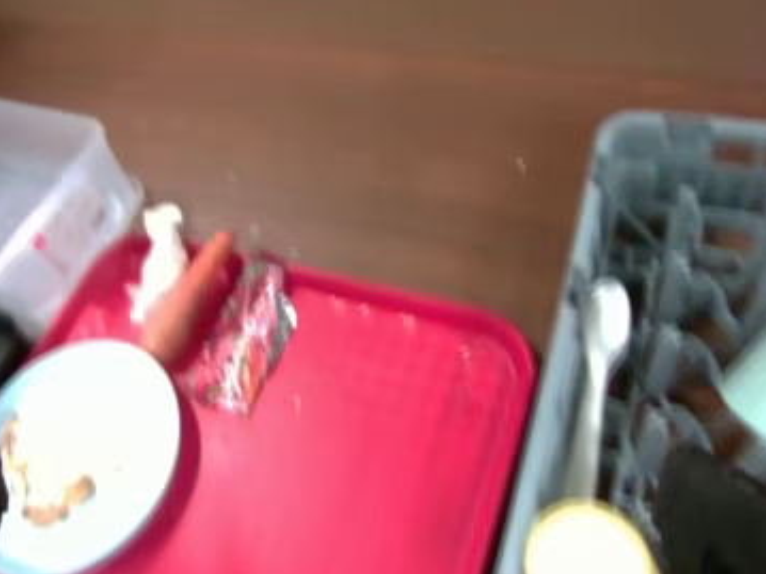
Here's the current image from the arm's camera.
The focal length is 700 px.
tool tip to the red tray @ (331,504), distance please

410 mm

